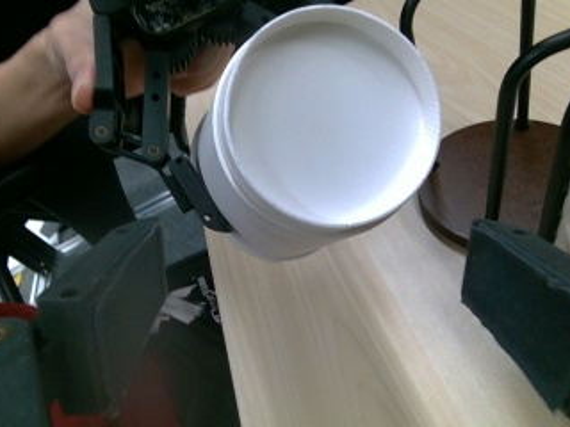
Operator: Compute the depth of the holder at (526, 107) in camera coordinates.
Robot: 248 mm
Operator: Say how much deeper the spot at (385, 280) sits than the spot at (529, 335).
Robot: 164 mm
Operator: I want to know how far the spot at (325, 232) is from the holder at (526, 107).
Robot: 216 mm
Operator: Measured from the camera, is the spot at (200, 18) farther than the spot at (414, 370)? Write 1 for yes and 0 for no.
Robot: 0
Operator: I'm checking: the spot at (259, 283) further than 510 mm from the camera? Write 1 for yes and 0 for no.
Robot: 0
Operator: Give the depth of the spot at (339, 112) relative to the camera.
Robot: 106 mm
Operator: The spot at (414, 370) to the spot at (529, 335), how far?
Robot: 141 mm
